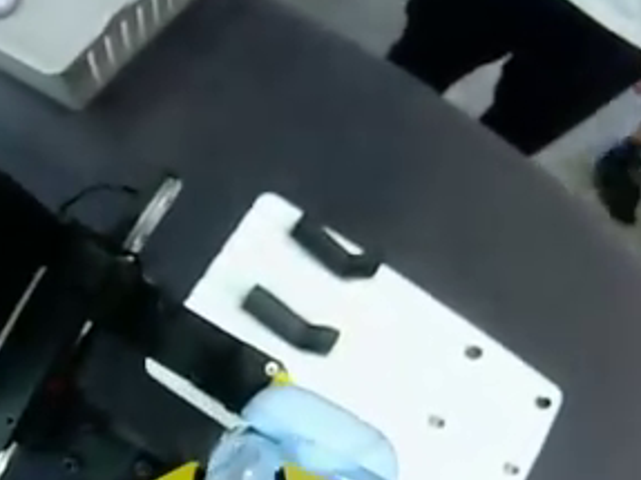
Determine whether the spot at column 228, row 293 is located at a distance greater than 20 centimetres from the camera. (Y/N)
Y

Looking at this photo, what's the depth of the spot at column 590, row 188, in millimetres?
1314 millimetres

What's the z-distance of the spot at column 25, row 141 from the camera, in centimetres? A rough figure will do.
33 centimetres

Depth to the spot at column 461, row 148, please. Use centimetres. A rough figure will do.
40 centimetres

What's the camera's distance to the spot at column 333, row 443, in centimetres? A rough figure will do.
12 centimetres

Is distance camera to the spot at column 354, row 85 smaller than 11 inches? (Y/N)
N

